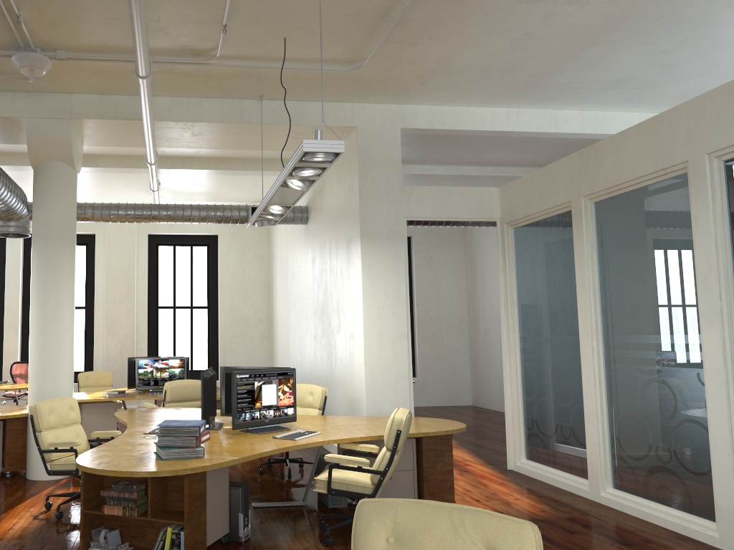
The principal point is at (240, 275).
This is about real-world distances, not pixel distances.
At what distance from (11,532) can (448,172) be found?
855cm

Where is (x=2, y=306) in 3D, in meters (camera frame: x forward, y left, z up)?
(13.93, 5.21, -0.68)

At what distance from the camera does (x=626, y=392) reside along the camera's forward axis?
18.9 ft

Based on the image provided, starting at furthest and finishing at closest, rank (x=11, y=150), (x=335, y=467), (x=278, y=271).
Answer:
(x=278, y=271) → (x=11, y=150) → (x=335, y=467)

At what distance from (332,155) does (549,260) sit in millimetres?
3684

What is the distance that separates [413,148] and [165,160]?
3863 millimetres

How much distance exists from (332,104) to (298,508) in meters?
4.65

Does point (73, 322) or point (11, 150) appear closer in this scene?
point (73, 322)

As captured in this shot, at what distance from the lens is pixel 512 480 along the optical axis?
22.9 ft

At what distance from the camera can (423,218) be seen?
7731mm

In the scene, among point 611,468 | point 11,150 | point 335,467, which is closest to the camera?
point 335,467

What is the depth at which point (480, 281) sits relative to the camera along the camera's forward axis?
14291mm

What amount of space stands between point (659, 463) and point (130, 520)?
4.42 metres

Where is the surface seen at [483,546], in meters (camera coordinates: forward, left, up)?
(2.01, -0.77, -0.86)

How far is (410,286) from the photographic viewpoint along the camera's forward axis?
1501 centimetres

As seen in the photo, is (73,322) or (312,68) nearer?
(312,68)

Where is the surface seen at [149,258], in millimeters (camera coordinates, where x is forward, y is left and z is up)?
(14389, 2050, 365)

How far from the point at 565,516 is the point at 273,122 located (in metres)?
5.08

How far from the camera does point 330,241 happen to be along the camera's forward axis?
9.00m

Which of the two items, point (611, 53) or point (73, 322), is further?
point (73, 322)

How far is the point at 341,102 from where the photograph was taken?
774cm

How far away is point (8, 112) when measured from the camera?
23.9 feet

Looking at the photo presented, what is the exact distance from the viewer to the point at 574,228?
21.0 feet
